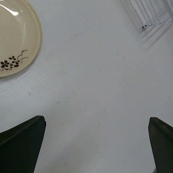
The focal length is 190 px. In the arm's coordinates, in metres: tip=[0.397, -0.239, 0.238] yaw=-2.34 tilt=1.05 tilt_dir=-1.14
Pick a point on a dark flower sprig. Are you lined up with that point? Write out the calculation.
Dark flower sprig: pixel (5, 64)
Going straight down, the gripper lands at: (34, 114)
Error right in the picture ≈ -0.052 m
Error up in the picture ≈ 0.082 m
Picture right, in the arm's axes = (cos(yaw), sin(yaw)) = (cos(-2.34), sin(-2.34)) = (-0.696, -0.718)
Picture up, in the arm's axes = (-sin(yaw), cos(yaw)) = (0.718, -0.696)
Move = error right × picture right + error up × picture up = -0.052 × (-0.696, -0.718) + 0.082 × (0.718, -0.696) = (0.095, -0.020) m
Goal = tip + move = (0.397, -0.239) + (0.095, -0.020) = (0.492, -0.259) m
Length of the move = √(0.095² + (-0.020)²) = 0.097 m
Lined up (within 0.02 m)? 0.097 ≥ 0.02, so no
